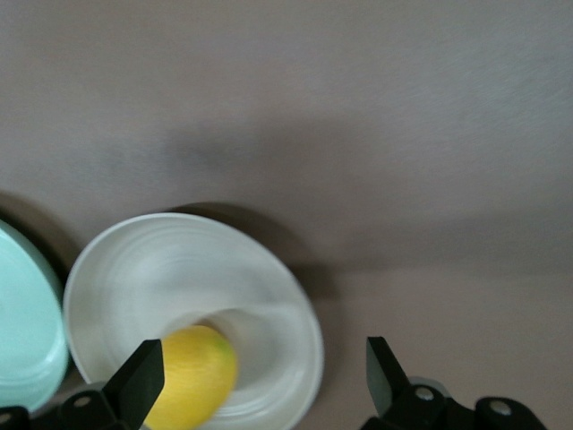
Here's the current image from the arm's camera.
The lemon at (191, 374) lies at a distance from the point at (410, 67) of about 237 millimetres.
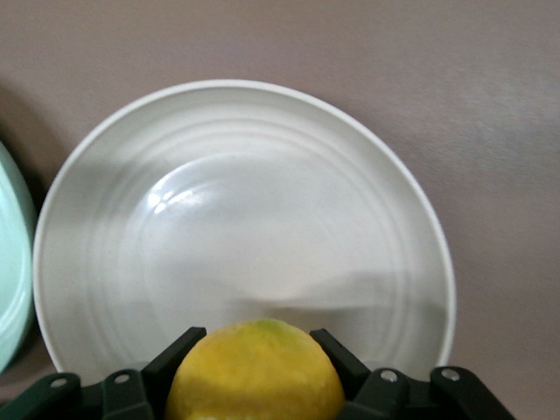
The point at (51, 399) lies at a distance from the lemon at (254, 376) of about 58 millimetres.
